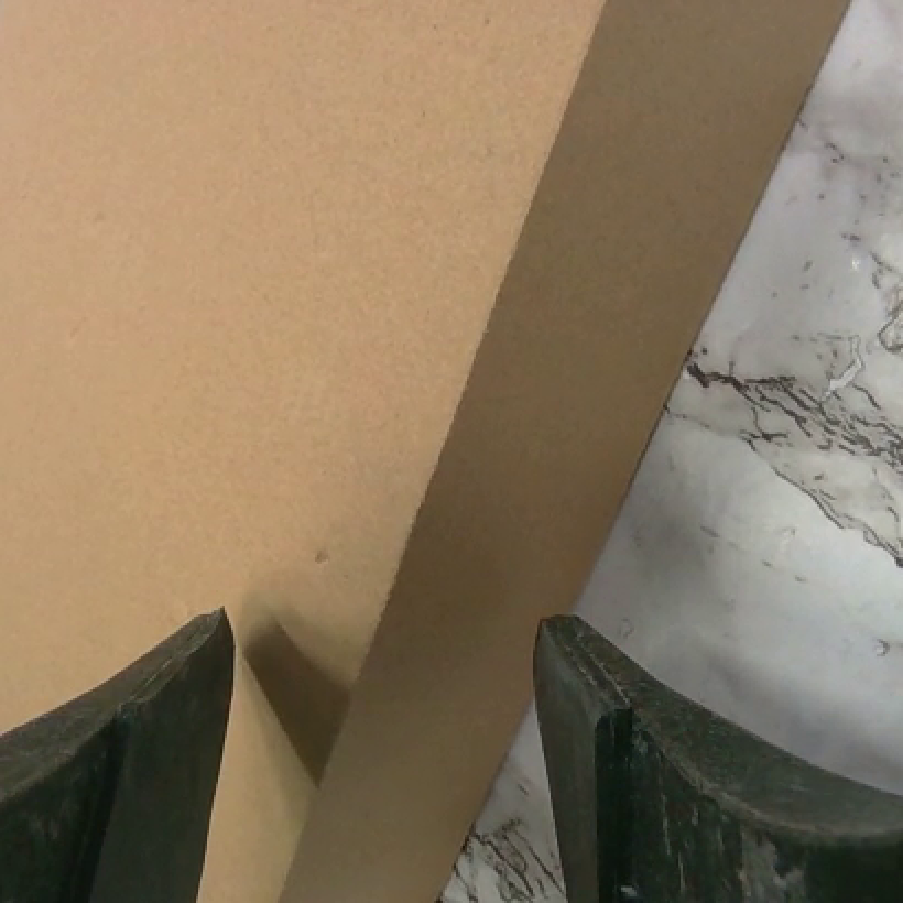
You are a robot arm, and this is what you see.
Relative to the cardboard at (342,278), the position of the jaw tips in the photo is lower.
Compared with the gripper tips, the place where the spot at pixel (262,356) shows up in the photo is higher.
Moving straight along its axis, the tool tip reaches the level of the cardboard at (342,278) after 3 cm.
